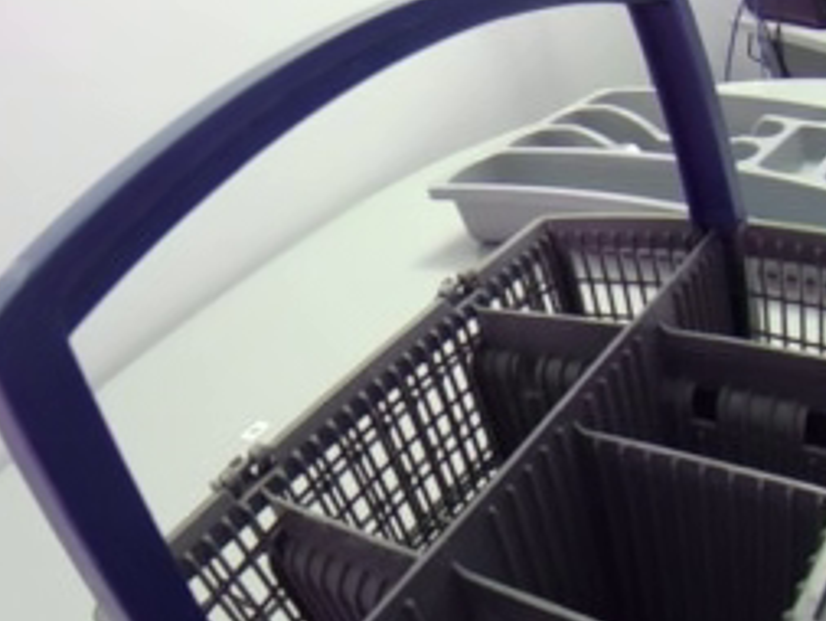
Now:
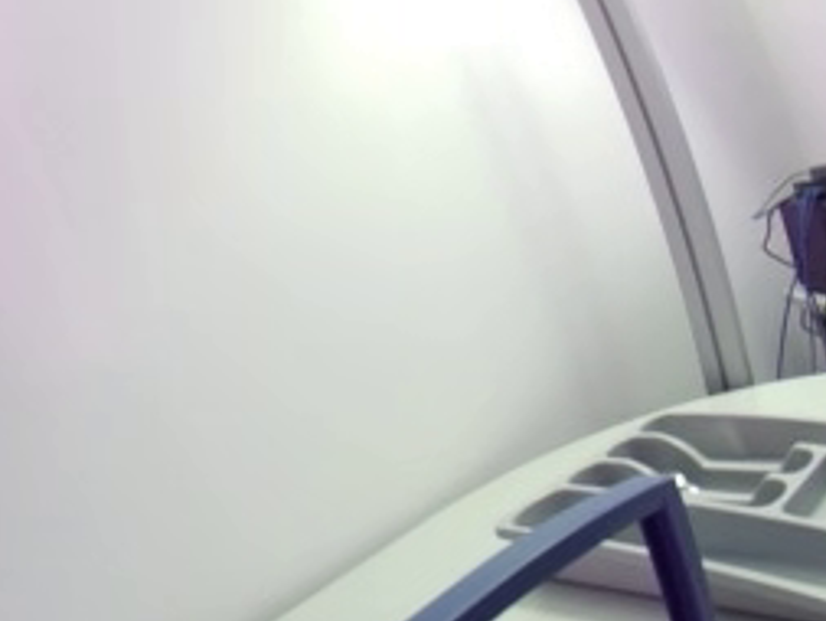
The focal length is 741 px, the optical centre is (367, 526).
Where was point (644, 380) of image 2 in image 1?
[583, 85]
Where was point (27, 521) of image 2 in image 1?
out of view
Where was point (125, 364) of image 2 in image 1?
[9, 60]
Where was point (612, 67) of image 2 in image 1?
out of view
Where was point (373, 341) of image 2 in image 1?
[286, 25]
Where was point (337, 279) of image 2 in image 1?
out of view
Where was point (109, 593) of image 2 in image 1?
hidden
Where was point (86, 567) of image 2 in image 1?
out of view
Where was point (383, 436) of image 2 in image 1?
hidden
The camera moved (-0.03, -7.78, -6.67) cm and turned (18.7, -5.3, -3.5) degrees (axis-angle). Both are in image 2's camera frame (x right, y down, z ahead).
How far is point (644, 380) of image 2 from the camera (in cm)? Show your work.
Match in image 1: (583, 85)
Lens distortion: too large to triangulate
Depth by eye ≈ 121.4 cm
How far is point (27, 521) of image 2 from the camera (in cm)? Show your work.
Match in image 1: out of view, so can't triangulate
Depth by eye ≈ 66.1 cm
